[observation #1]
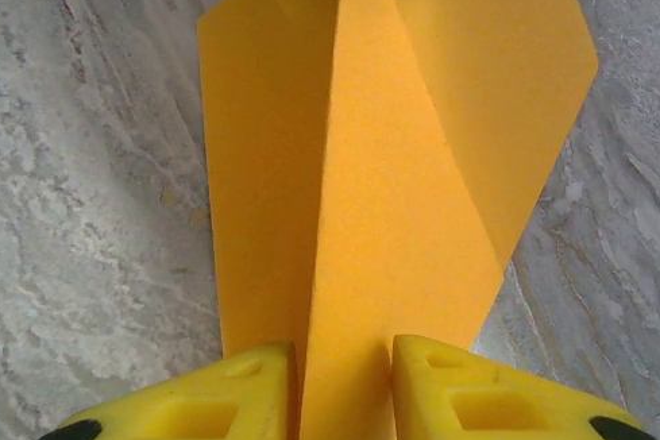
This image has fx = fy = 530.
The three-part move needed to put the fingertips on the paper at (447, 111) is 2 centimetres right, 4 centimetres up and 3 centimetres forward.
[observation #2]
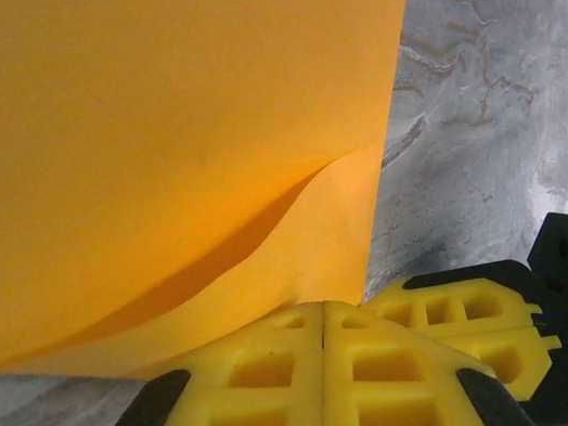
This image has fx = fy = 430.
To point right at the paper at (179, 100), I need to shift 2 centimetres left and 5 centimetres up.
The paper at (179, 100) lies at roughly 7 centimetres from the camera.
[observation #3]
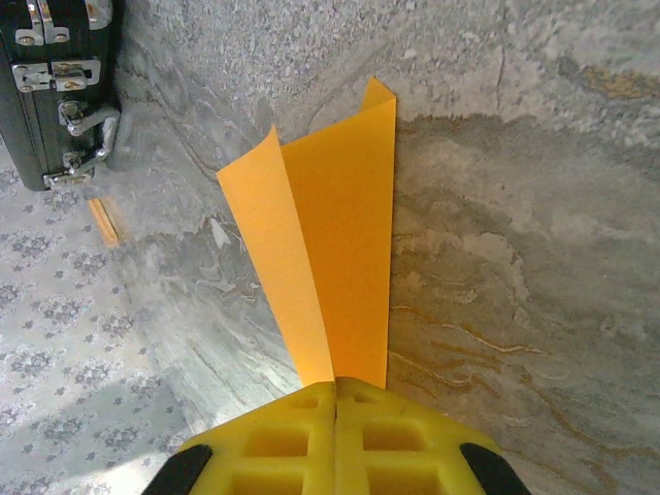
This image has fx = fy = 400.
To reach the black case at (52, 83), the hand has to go left.
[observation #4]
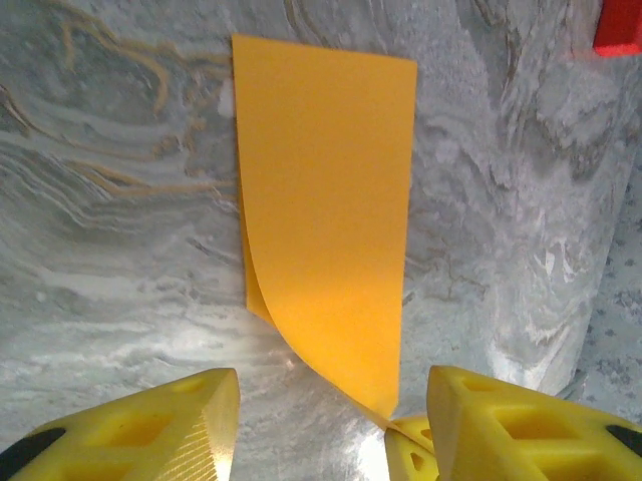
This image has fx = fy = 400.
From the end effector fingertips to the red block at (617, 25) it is 39 centimetres.
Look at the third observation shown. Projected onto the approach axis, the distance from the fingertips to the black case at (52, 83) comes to 17 centimetres.
